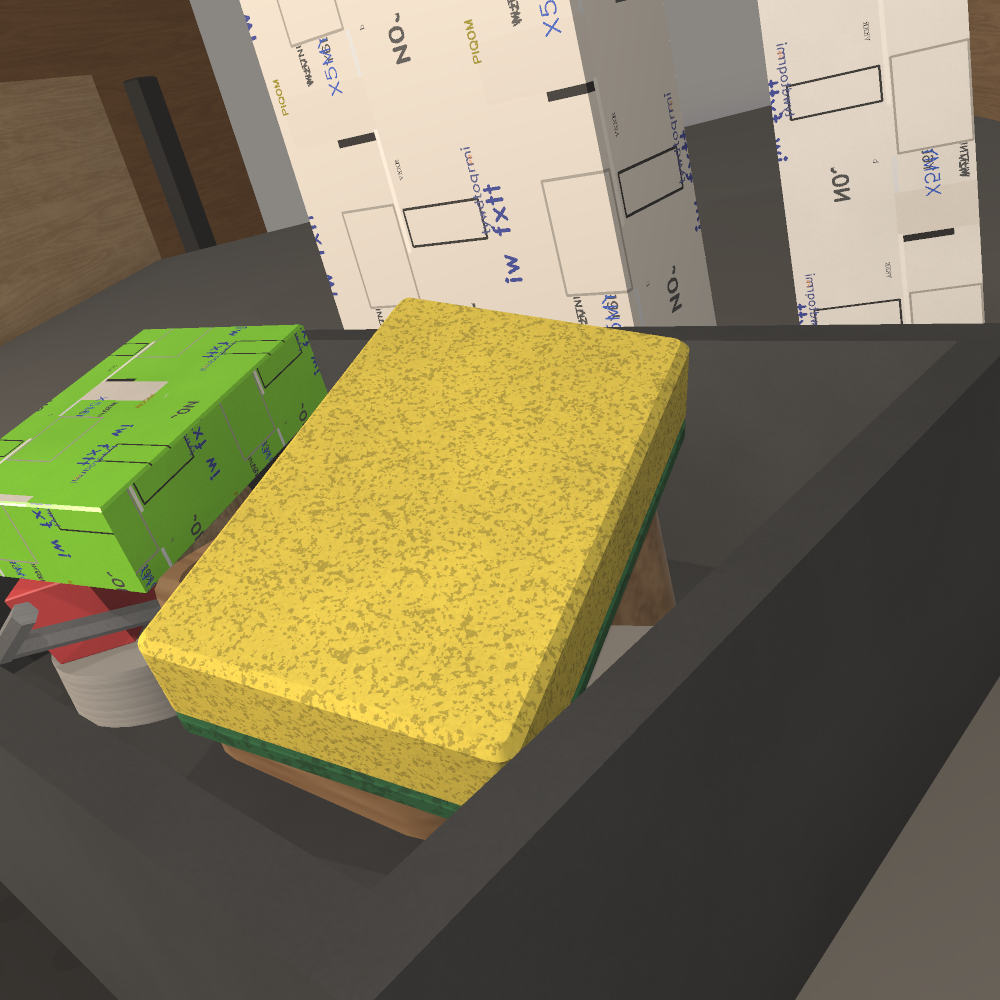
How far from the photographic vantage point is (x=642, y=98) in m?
0.365

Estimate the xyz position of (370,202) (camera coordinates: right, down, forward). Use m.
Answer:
(-0.055, -0.127, 0.428)

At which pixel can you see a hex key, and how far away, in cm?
(66, 631), 27.9 cm

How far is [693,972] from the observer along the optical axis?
14.6 centimetres

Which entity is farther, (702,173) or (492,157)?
(702,173)

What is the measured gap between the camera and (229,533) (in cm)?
19.1

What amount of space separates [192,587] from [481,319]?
0.093 metres

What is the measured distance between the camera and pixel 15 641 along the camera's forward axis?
260 millimetres

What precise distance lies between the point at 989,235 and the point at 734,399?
382 millimetres

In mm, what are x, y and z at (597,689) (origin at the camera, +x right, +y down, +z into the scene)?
(13, 26, 138)

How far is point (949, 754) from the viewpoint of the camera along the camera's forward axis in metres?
0.213

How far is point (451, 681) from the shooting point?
162mm

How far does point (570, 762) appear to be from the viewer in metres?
0.126

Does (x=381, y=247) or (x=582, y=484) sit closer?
(x=582, y=484)

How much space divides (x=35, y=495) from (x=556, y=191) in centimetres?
20.8

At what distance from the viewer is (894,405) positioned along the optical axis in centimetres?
19.9

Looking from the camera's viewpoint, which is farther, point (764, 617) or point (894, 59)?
point (894, 59)

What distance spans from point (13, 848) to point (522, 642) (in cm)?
12.5
